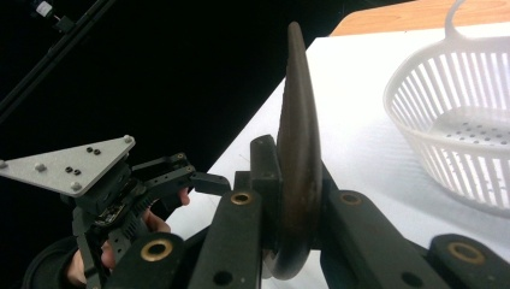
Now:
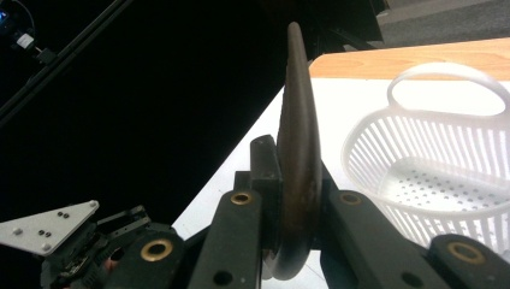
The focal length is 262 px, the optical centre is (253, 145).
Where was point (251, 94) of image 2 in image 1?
[271, 67]
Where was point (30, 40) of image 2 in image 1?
[49, 8]
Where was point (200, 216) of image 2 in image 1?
hidden
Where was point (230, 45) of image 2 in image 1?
[249, 14]
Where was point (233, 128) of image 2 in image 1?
[252, 102]
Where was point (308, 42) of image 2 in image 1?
[332, 11]
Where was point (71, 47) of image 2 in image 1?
[89, 15]
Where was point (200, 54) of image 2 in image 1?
[218, 24]
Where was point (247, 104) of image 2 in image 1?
[266, 77]
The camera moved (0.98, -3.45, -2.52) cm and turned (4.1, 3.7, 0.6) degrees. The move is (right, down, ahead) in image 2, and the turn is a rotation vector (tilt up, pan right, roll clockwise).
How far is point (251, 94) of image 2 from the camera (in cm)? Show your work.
Match in image 1: (271, 67)
Lens distortion: small
Corrected for the turn = (271, 67) rotated by (-4.1, -3.7, -0.6) degrees = (253, 87)
Shift in y = 87 − 94 = -7 px, too small to triangulate
Depth ≈ 140.3 cm
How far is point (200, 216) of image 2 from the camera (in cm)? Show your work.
Match in image 1: hidden, so can't triangulate
Depth ≈ 49.4 cm
